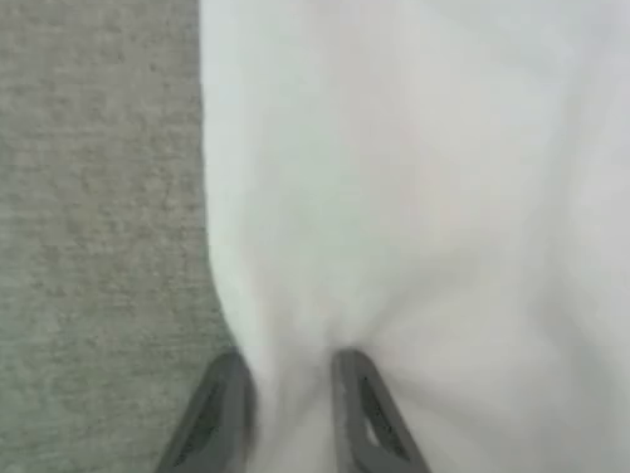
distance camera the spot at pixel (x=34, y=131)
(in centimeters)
That's 8.5 cm.

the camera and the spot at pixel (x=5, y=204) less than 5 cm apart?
No.

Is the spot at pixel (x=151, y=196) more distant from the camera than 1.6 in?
Yes.

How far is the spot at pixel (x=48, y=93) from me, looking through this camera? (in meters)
Depth: 0.086 m.

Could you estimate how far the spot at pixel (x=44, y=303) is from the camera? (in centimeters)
I'd estimate 8.1 cm.

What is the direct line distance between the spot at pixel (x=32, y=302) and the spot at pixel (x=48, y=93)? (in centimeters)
Somewhere around 2.9 cm.

